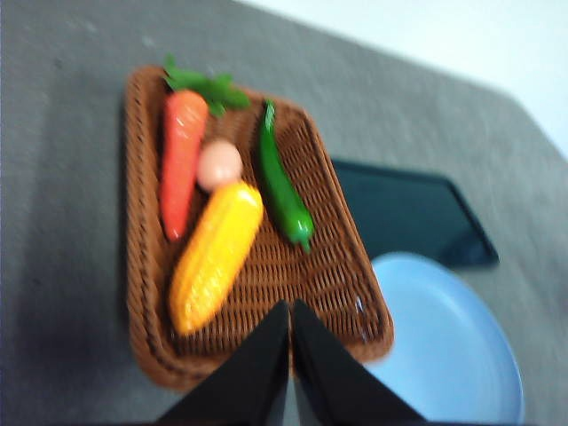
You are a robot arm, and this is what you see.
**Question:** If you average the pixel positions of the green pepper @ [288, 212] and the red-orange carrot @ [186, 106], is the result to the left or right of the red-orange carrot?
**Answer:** right

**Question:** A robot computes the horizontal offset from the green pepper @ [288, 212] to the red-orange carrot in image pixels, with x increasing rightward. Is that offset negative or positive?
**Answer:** negative

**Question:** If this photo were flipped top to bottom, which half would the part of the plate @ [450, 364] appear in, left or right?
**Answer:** right

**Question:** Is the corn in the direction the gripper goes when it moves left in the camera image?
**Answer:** yes

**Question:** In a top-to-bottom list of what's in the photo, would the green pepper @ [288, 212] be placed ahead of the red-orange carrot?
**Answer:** no

